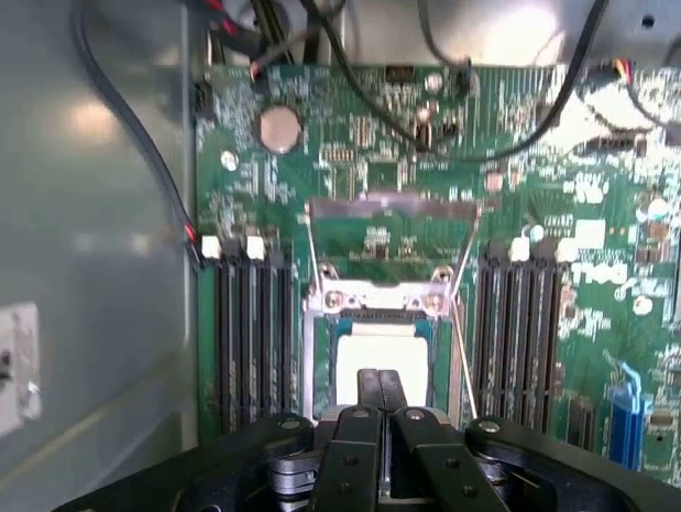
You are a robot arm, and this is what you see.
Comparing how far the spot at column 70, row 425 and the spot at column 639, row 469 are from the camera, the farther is the spot at column 639, row 469.
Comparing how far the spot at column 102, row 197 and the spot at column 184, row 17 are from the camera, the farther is the spot at column 184, row 17.
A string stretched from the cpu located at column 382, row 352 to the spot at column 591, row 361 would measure 10.1 cm.
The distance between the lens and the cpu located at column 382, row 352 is 20.3 cm.
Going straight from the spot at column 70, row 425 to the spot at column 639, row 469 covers 24.7 cm.
